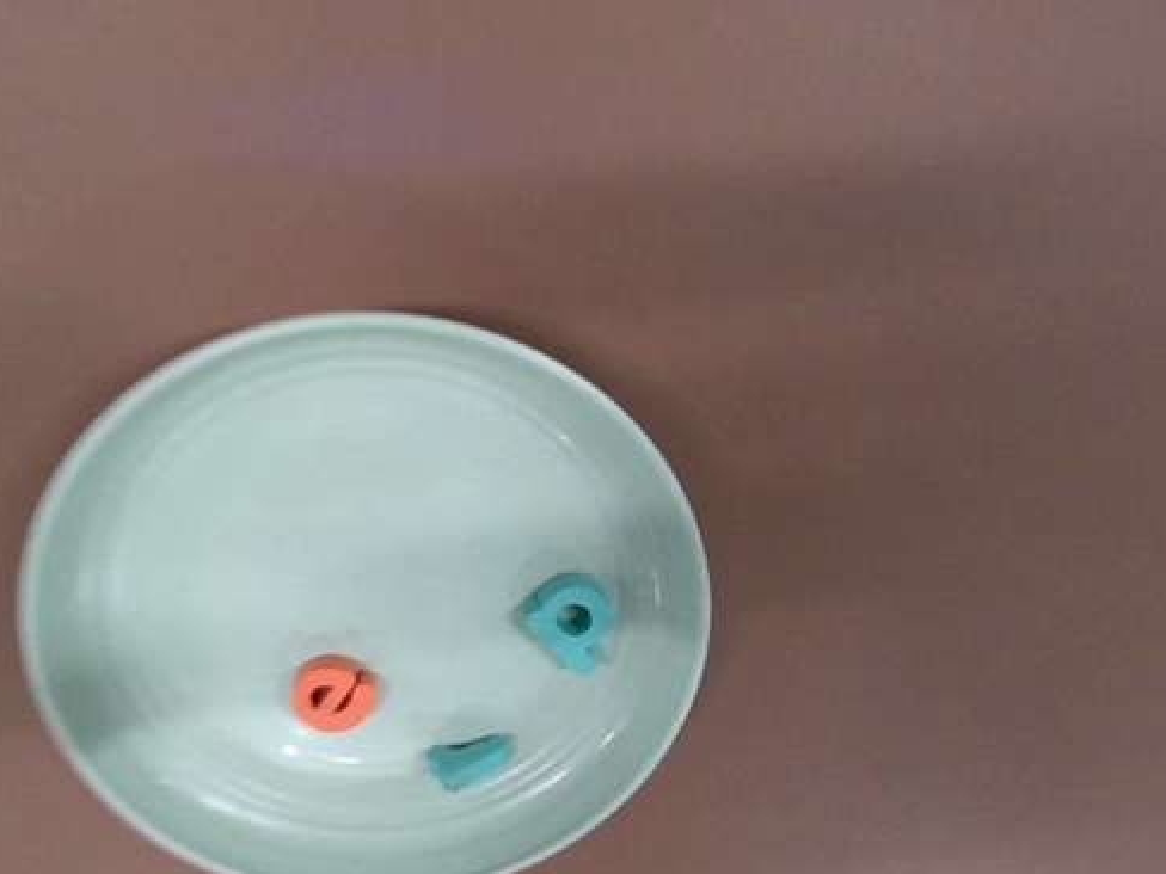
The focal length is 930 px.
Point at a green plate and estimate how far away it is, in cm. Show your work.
Location: (299, 476)
Edges: (17, 608), (710, 608)
Size in the image = 710 - 17 = 693 px
True size: about 19.7 cm
Depth = focal length * true size / size in the image = 930 * 19.7 / 693 = 26.4 cm
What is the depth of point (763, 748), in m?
0.331
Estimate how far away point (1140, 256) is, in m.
0.258
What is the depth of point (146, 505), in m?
0.263
